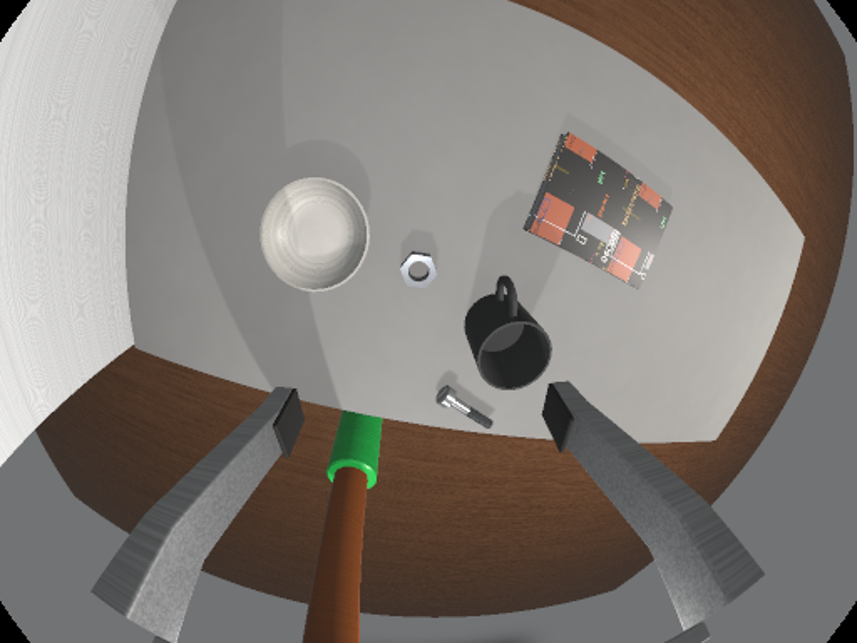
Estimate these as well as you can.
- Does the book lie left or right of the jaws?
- right
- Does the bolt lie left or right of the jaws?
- right
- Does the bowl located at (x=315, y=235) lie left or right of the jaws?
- left
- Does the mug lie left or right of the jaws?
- right
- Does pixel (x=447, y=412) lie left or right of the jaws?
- right
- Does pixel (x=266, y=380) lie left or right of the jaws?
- left
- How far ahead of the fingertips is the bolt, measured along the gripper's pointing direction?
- approx. 24.9 cm
